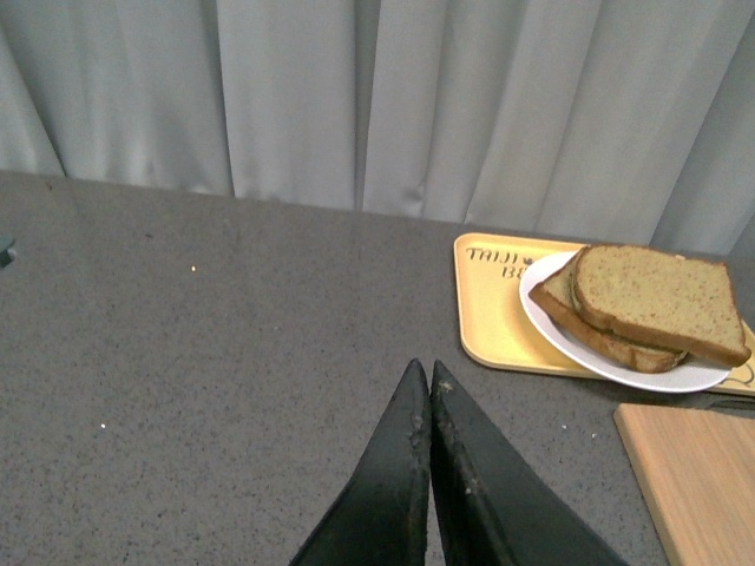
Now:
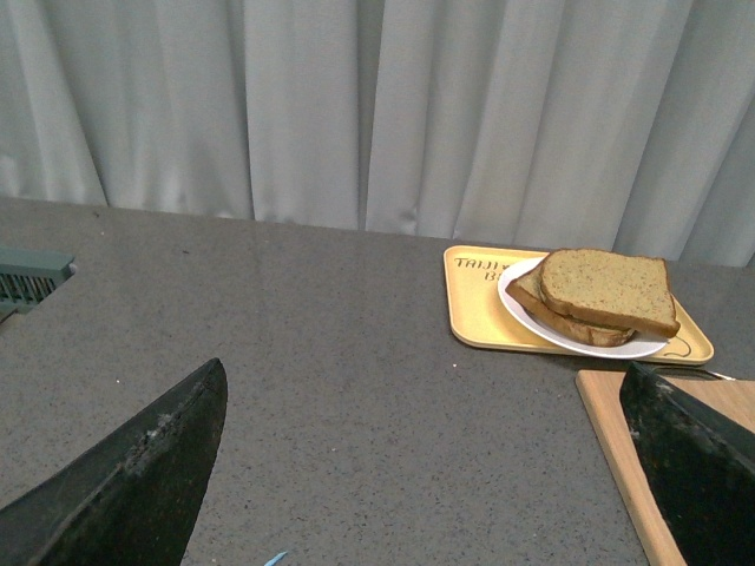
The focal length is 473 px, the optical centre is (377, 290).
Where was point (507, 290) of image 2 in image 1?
[531, 295]
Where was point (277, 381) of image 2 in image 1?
[243, 411]
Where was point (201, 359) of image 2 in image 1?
[151, 378]
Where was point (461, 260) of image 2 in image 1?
[475, 250]
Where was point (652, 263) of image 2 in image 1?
[713, 269]
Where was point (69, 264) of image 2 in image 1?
[7, 249]
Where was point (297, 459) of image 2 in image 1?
[259, 527]
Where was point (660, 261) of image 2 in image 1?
[721, 266]
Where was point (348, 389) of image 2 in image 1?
[331, 425]
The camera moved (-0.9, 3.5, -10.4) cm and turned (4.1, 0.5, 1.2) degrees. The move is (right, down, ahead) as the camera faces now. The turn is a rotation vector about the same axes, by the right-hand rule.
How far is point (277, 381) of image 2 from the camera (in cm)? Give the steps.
Match in image 1: (243, 411)
Lens distortion: small
Corrected for the turn = (243, 411) rotated by (-4.1, -0.5, -1.2) degrees = (239, 451)
Disparity in y = 451 - 381 = 70 px
Pixels from centre = 451 - 290 = 161 px
Depth = (focal length * move down - pixels from centre * move ahead) / disparity = (473 * 3.5 - 161 * (-10.4)) / 70 = (1655.5 - (-1674.4)) / 70 = 3329.9 / 70 = 47.6 cm
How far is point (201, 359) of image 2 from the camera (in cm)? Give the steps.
Match in image 1: (151, 378)
Lens distortion: small
Corrected for the turn = (151, 378) rotated by (-4.1, -0.5, -1.2) degrees = (144, 419)
Disparity in y = 419 - 359 = 60 px
Pixels from centre = 419 - 290 = 129 px
Depth = (focal length * move down - pixels from centre * move ahead) / disparity = (473 * 3.5 - 129 * (-10.4)) / 60 = (1655.5 - (-1341.6)) / 60 = 2997.1 / 60 = 50.0 cm
